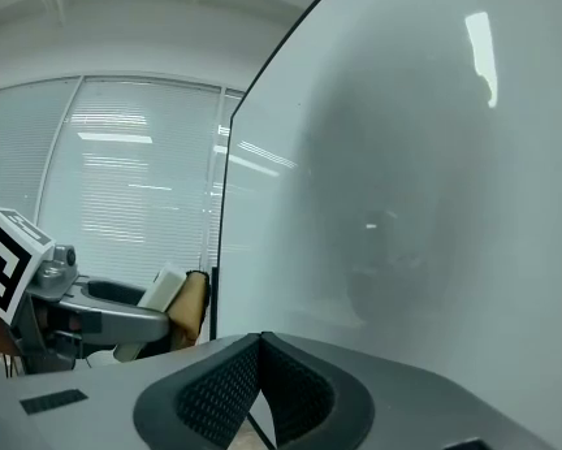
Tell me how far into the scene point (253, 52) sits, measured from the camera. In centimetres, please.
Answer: 148.2 cm
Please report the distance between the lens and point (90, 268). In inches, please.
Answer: 37.7 in
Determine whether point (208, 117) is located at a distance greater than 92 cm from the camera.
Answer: Yep
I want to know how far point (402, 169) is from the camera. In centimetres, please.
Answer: 19.7 cm
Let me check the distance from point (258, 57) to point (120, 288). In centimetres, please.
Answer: 209.7 cm
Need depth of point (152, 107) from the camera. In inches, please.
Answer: 45.9 in
